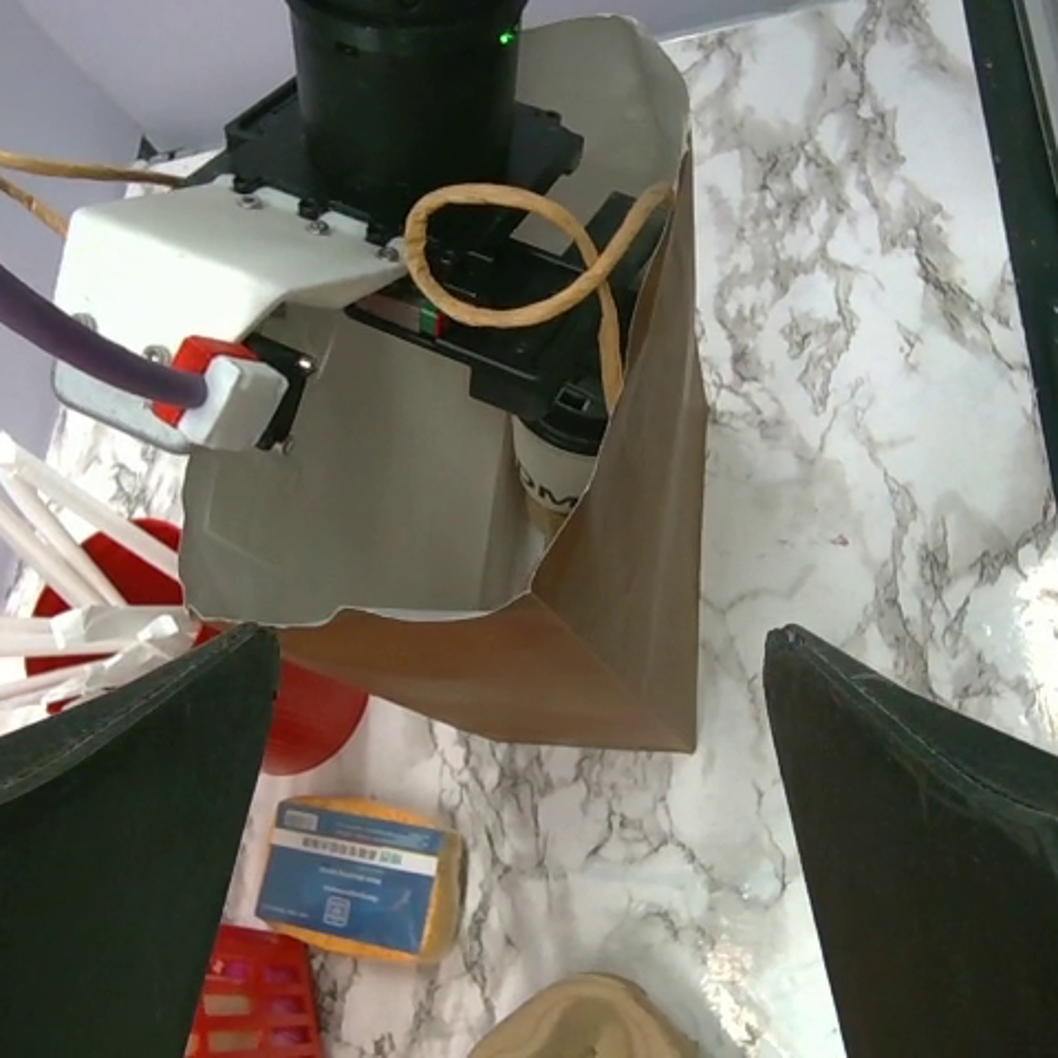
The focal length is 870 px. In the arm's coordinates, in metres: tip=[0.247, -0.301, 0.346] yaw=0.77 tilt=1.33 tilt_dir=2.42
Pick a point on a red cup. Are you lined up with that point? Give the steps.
Red cup: at (320, 710)
Where the gripper would land if lowered vertically: (752, 842)
Offset right in the image ≈ -0.227 m
Offset up in the image ≈ 0.074 m
Image right, in the arm's axes = (cos(yaw), sin(yaw)) = (cos(0.77), sin(0.77)) = (0.718, 0.696)
Image up, in the arm's axes = (-sin(yaw), cos(yaw)) = (-0.696, 0.718)
Move = offset right · image right + offset up · image up = -0.227 · (0.718, 0.696) + 0.074 · (-0.696, 0.718) = (-0.214, -0.105) m
Target = tip + move = (0.247, -0.301) + (-0.214, -0.105) = (0.033, -0.406) m
Length of the move = √((-0.214)² + (-0.105)²) = 0.238 m
Lined up (within 0.02 m)? 0.238 ≥ 0.02, so no
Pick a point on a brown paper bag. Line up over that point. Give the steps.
Brown paper bag: at (375, 541)
Where the gripper would land if lowered vertically: (752, 842)
Offset right in the image ≈ -0.131 m
Offset up in the image ≈ 0.115 m
Image right, in the arm's axes = (cos(yaw), sin(yaw)) = (cos(0.77), sin(0.77)) = (0.718, 0.696)
Image up, in the arm's axes = (-sin(yaw), cos(yaw)) = (-0.696, 0.718)
Move = offset right · image right + offset up · image up = -0.131 · (0.718, 0.696) + 0.115 · (-0.696, 0.718) = (-0.174, -0.009) m
Target = tip + move = (0.247, -0.301) + (-0.174, -0.009) = (0.073, -0.310) m
Length of the move = √((-0.174)² + (-0.009)²) = 0.174 m
Lined up to begin with (within 0.02 m)? 0.174 ≥ 0.02, so no
